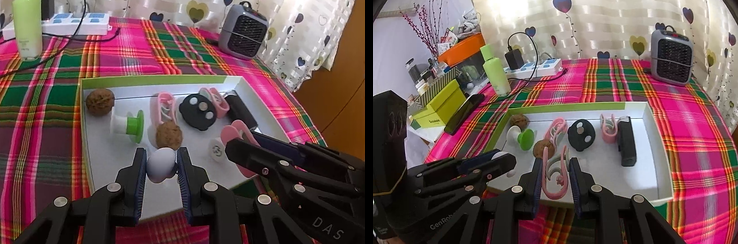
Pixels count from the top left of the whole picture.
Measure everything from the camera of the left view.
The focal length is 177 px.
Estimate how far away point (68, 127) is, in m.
0.170
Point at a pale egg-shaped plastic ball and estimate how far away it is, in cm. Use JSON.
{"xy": [161, 163], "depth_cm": 10.6}
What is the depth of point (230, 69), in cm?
35.6
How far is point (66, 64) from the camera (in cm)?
23.8
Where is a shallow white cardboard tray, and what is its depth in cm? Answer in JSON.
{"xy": [256, 96], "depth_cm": 24.4}
